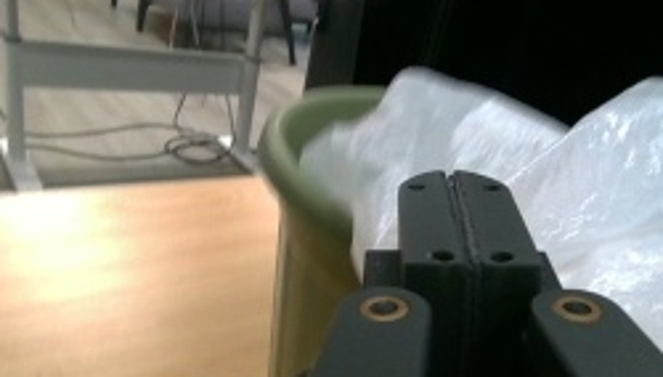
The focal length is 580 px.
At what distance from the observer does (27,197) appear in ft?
1.771

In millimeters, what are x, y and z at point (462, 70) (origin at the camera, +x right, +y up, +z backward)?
(395, 351, -1715)

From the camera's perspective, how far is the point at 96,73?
189.2 cm

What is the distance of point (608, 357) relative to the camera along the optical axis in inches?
2.43

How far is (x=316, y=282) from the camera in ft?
0.631

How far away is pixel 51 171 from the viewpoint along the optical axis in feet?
6.295

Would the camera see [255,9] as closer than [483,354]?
No

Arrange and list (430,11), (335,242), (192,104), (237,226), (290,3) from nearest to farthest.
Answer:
1. (335,242)
2. (237,226)
3. (430,11)
4. (192,104)
5. (290,3)

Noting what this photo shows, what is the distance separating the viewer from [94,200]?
558 millimetres

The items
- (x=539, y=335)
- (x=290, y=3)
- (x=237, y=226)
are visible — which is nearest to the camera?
(x=539, y=335)

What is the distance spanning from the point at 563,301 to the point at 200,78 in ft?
6.884

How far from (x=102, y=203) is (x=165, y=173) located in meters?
1.540

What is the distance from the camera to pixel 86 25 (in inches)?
139.60

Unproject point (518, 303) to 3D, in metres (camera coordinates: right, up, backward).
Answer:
(0.028, -0.017, -0.083)

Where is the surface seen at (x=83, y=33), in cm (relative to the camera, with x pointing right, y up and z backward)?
(-131.0, 82.3, -338.6)

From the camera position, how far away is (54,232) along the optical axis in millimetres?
498

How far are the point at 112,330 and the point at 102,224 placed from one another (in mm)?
146

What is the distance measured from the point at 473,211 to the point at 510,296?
2.3cm

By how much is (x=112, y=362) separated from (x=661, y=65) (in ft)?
4.248

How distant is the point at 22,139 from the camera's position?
185.0 cm

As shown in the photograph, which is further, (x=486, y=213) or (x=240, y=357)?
(x=240, y=357)

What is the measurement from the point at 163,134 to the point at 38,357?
81.83 inches

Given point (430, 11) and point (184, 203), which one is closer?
point (184, 203)
